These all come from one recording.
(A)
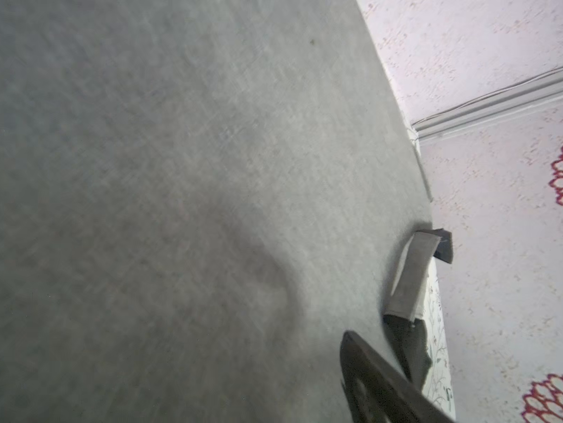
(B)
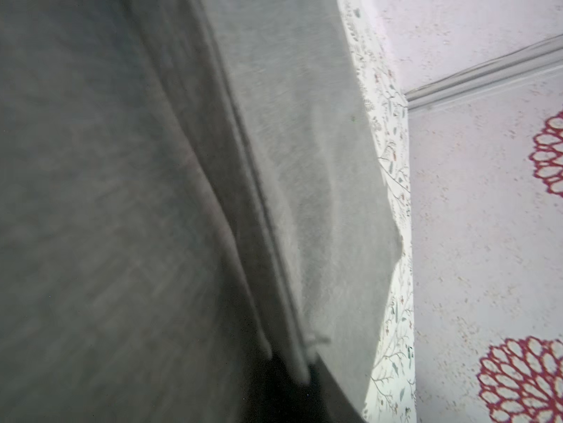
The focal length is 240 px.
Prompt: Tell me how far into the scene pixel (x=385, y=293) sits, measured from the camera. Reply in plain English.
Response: That's 284 mm.

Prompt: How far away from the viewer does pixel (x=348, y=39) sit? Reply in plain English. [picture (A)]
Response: About 269 mm from the camera.

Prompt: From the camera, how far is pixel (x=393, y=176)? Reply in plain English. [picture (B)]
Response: Close to 370 mm.

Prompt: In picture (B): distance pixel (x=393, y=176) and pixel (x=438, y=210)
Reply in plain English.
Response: Roughly 245 mm in a straight line.

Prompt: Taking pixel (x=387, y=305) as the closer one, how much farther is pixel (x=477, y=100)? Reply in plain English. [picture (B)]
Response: Around 252 mm, I think.

